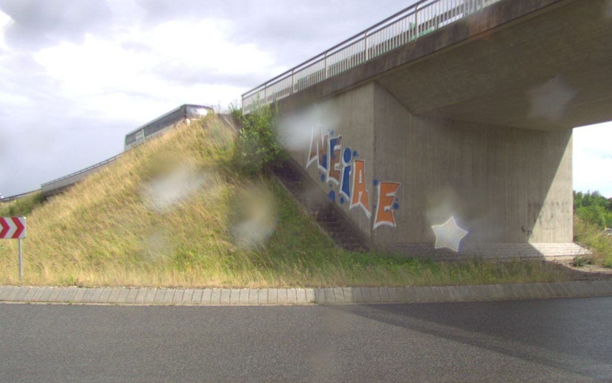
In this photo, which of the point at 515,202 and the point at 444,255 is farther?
the point at 515,202

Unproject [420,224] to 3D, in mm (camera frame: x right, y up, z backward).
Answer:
(3867, -1111, -16816)

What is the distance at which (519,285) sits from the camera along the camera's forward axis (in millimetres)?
10255

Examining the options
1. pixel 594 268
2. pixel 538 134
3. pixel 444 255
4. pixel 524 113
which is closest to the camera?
pixel 444 255

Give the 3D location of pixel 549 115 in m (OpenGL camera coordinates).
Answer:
(8.31, 2.52, -17.43)

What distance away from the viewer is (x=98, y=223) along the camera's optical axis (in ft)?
52.2

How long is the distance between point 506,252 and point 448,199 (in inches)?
124

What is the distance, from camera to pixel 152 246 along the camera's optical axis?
539 inches

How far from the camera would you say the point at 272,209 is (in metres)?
15.7

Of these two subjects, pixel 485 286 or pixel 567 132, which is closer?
pixel 485 286

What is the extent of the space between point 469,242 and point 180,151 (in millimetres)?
11426

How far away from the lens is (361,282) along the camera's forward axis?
10407 millimetres

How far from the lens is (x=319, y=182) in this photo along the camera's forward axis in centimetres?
1817

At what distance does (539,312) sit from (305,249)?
22.9 ft

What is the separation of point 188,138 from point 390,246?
10417 mm

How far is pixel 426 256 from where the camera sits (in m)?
16.0

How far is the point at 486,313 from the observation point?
8.28m

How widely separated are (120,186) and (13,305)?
1045 centimetres

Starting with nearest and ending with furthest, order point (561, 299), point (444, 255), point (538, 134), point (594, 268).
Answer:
point (561, 299), point (444, 255), point (594, 268), point (538, 134)

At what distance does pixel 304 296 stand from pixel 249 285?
1.45 meters

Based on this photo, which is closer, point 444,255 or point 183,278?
point 183,278

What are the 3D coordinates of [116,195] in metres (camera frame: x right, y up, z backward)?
(-6.86, -0.15, -17.59)

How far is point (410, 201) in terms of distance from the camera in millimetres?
16620
